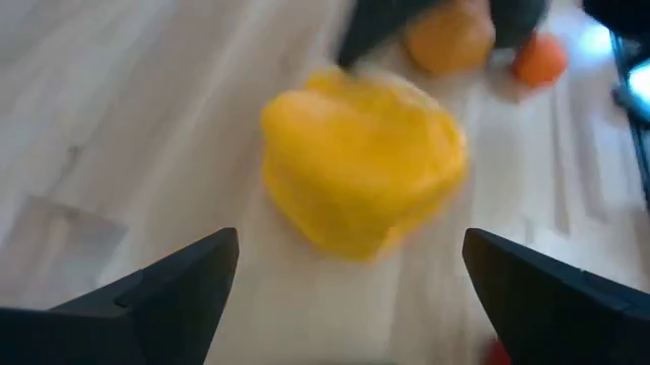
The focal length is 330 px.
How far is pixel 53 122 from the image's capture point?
0.476 ft

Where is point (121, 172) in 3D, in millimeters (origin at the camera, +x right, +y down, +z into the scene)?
(-93, -6, 147)

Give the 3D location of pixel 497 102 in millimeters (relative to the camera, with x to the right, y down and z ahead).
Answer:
(137, -67, 263)

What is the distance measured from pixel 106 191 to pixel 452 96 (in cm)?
22.8

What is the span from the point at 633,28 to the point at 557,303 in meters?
0.129

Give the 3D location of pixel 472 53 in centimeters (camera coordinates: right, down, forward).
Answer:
(9.4, -8.6, 21.0)

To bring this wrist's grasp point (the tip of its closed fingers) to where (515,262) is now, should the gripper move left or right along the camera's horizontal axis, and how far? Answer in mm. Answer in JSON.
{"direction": "right", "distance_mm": 37}

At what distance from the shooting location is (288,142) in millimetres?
115

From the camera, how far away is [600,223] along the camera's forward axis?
0.255 meters

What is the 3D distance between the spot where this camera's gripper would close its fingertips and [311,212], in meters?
0.025

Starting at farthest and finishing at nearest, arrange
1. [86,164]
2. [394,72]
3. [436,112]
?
1. [394,72]
2. [86,164]
3. [436,112]

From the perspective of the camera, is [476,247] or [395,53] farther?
[395,53]

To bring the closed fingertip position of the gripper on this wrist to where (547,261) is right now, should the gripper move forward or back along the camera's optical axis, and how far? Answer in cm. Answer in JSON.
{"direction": "back", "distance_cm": 3.0}

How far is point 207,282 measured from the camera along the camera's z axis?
0.083 meters

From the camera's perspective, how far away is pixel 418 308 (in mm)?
175

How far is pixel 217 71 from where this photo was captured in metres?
0.184

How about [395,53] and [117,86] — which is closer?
[117,86]

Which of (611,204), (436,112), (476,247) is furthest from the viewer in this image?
(611,204)

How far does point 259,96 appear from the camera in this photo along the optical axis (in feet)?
0.614

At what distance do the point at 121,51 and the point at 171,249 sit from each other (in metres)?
0.108

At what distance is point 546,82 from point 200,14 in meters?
0.273

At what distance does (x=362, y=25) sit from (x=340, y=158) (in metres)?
0.046

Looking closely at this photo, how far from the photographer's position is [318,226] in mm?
130

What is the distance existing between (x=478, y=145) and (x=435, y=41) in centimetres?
8.0

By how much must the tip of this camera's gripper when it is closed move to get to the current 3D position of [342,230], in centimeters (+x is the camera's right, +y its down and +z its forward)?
(-0.4, -0.2, 1.3)

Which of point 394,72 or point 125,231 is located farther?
point 394,72

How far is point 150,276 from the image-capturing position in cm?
6.9
